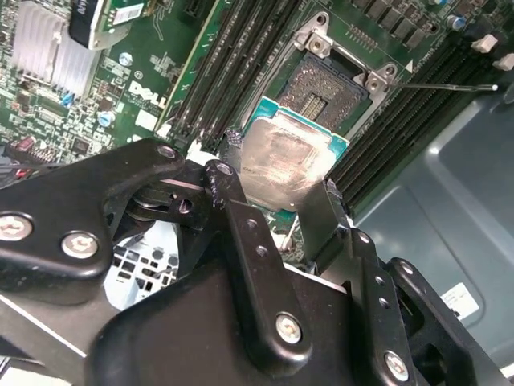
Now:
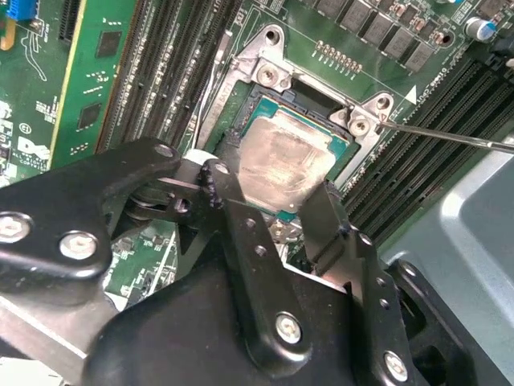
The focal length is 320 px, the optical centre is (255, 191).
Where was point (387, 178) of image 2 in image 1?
[389, 127]
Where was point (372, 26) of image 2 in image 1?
[386, 16]
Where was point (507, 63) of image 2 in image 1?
[471, 46]
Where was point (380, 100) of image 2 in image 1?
[388, 69]
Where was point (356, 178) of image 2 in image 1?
[367, 126]
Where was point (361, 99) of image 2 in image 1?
[375, 66]
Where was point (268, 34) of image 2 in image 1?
[318, 18]
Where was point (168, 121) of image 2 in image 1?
[241, 75]
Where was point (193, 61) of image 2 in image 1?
[266, 33]
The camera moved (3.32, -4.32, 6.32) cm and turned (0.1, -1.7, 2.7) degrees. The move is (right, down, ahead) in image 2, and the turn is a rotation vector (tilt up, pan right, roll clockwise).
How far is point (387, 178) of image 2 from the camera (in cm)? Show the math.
In image 1: (389, 127)
Lens distortion: small
Corrected for the turn = (389, 127) rotated by (-0.1, 1.7, -2.7) degrees = (397, 120)
Parallax in y = 120 - 178 = -58 px
Pixels from centre = 120 - 191 = -71 px
Depth = (focal length × move down - pixels from centre × move ahead) / parallax = (320 × (-4.32) - (-71) × 6.32) / (-58) = (-1382.4 - (-448.72)) / (-58) = -933.68 / (-58) = 16.1 cm
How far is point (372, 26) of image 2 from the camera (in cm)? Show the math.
In image 1: (386, 16)
Lens distortion: small
Corrected for the turn = (386, 16) rotated by (-0.1, 1.7, -2.7) degrees = (389, 8)
Parallax in y = 8 - 26 = -18 px
Pixels from centre = 8 - 191 = -183 px
Depth = (focal length × move down - pixels from centre × move ahead) / parallax = (320 × (-4.32) - (-183) × 6.32) / (-18) = (-1382.4 - (-1156.56)) / (-18) = -225.84 / (-18) = 12.5 cm
